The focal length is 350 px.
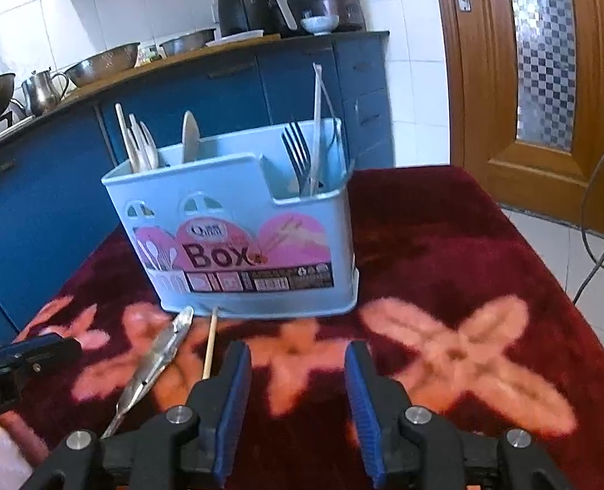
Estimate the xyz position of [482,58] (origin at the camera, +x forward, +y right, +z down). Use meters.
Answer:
(1.102, 0.725, -0.763)

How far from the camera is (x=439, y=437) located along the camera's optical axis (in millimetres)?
65

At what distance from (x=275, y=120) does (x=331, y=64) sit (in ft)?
1.166

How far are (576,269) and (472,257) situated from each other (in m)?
1.097

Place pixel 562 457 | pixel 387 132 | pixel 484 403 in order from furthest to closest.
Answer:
pixel 387 132, pixel 484 403, pixel 562 457

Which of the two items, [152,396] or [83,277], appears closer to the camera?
[152,396]

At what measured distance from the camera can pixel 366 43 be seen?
1.237 m

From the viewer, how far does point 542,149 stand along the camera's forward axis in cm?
113.0

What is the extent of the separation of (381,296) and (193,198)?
16.8 centimetres

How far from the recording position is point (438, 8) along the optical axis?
1.093 meters

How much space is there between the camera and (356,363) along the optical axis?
103 millimetres

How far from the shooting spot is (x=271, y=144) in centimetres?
26.7

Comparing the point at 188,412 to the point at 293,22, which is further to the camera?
the point at 293,22

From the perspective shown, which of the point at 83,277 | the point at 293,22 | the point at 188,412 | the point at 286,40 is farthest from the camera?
the point at 293,22

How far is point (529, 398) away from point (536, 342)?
0.055 meters

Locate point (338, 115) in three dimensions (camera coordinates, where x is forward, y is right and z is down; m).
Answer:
(1.206, 0.134, -0.480)

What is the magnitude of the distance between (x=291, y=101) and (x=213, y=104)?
0.970ft

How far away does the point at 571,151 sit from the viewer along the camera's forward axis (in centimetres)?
104.1

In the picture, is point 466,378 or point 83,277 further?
point 83,277

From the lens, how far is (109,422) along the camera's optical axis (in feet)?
0.650

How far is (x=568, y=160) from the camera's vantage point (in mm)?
1068

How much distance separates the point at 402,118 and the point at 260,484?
1614 mm

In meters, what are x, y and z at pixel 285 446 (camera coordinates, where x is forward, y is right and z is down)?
(0.175, -0.009, 0.116)
